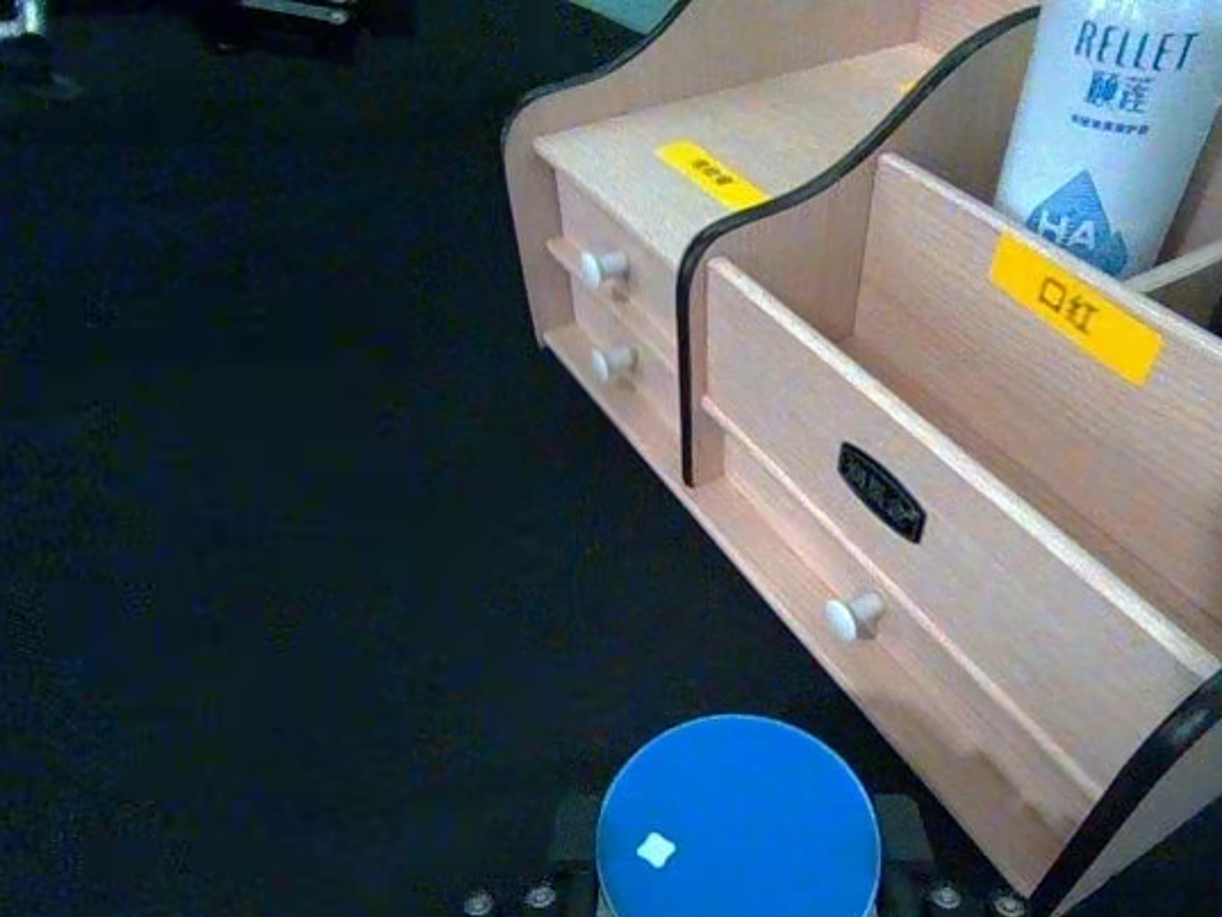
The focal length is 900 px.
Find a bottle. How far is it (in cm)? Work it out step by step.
Position in the image: (1127, 78)
Endpoints: (1027, 73), (1202, 145)
Size in the image = √((1202 - 1027)² + (145 - 73)²) = 189 px
Physical size ≈ 4.3 cm
Depth = focal length · physical size / size in the image = 900 · 4.3 / 189 = 20.5 cm
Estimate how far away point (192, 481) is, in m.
0.314
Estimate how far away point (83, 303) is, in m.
0.389
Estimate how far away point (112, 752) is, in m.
0.244
